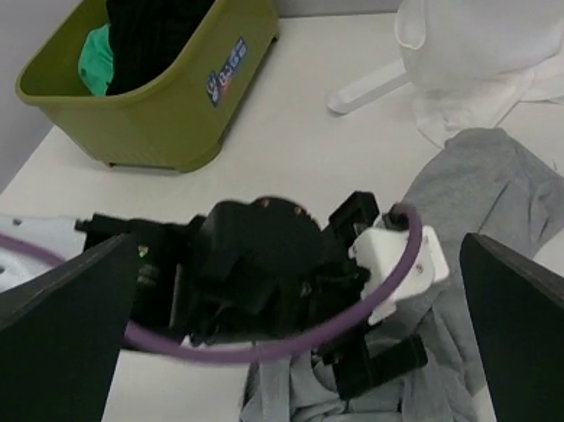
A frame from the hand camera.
Input: What depth does the camera see the spot at x=242, y=234 at?
Output: Judging by eye, the spot at x=242, y=234 is 330 millimetres from the camera.
Input: hey which is further back, the spot at x=543, y=201 or the spot at x=347, y=20
Output: Of the pair the spot at x=543, y=201 and the spot at x=347, y=20, the one farther out is the spot at x=347, y=20.
Input: Let me know the depth of the spot at x=174, y=84.
Output: The spot at x=174, y=84 appears at a camera distance of 677 millimetres.
Input: Could you estimate how far the spot at x=560, y=283 is from the camera?
Output: The camera sees the spot at x=560, y=283 at a depth of 105 millimetres.
Input: Please report the distance between the lens and the spot at x=430, y=376.
Output: The camera sees the spot at x=430, y=376 at a depth of 497 millimetres.
